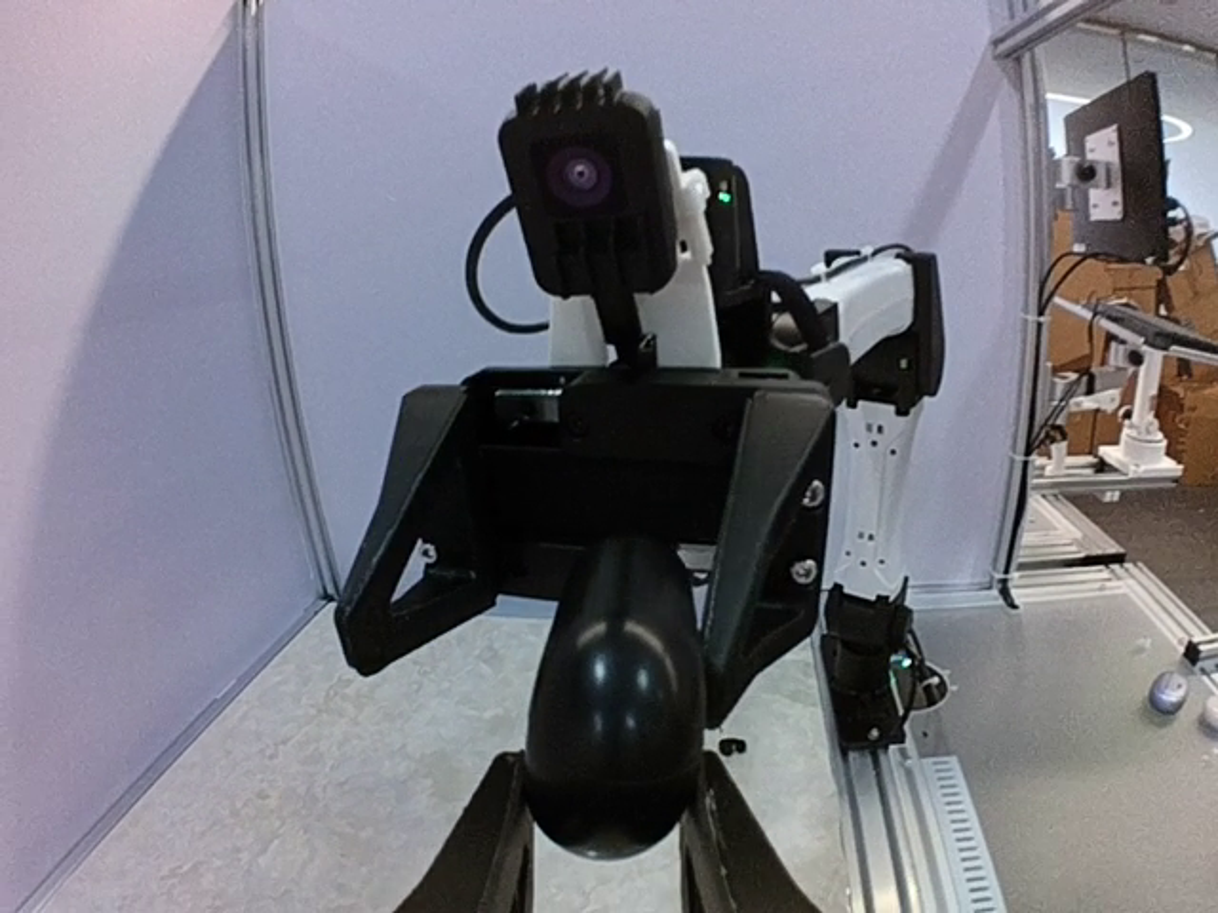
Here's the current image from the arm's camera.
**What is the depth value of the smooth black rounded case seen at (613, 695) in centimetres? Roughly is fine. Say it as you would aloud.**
eight centimetres

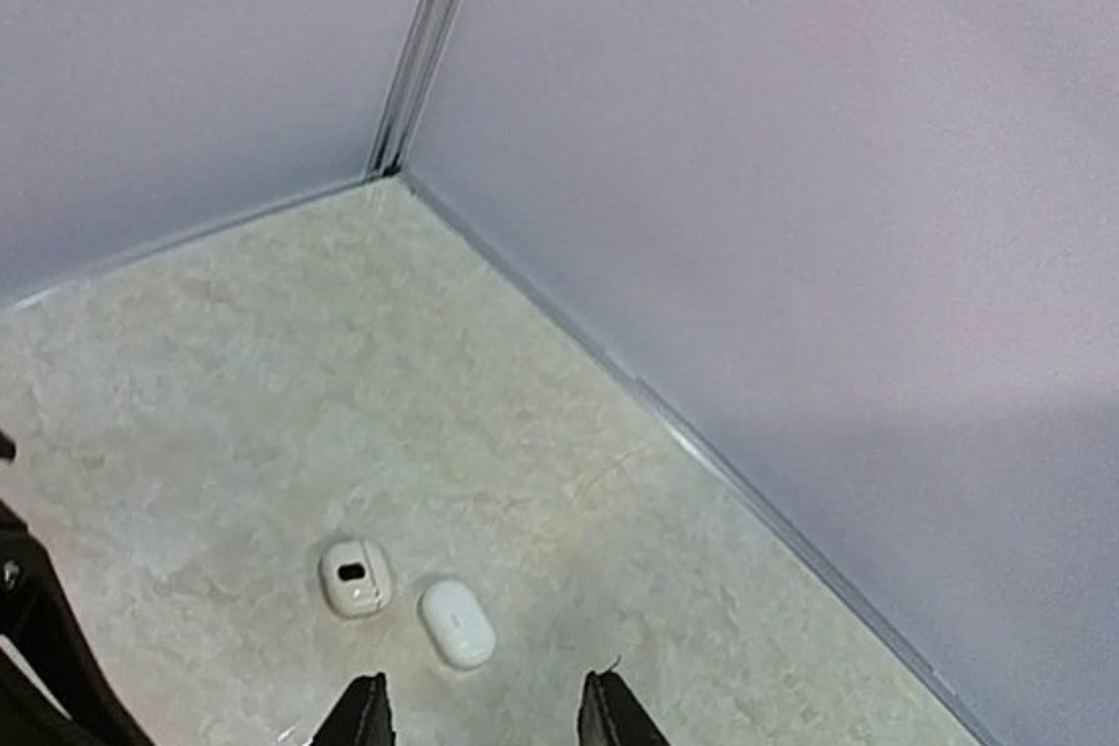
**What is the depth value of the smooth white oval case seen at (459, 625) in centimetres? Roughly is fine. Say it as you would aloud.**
forty-five centimetres

